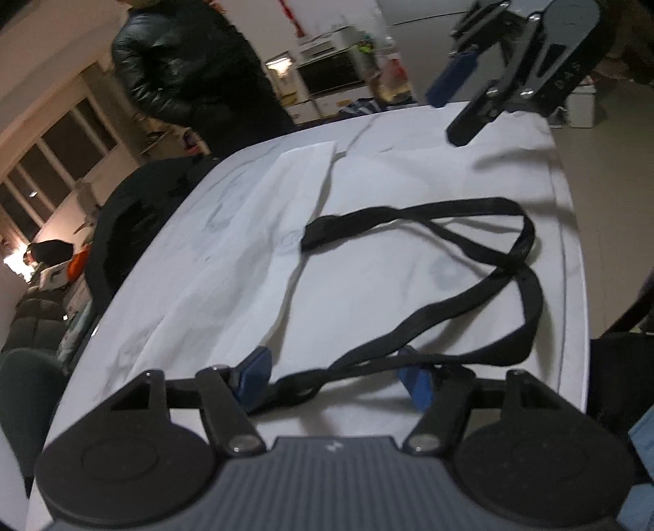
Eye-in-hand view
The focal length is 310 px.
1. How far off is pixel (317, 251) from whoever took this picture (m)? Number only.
0.250
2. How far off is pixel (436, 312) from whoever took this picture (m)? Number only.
0.155
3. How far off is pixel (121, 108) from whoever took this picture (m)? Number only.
3.276
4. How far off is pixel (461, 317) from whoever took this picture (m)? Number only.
0.159
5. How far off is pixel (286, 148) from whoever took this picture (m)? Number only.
0.444
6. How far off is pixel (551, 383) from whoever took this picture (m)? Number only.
0.114
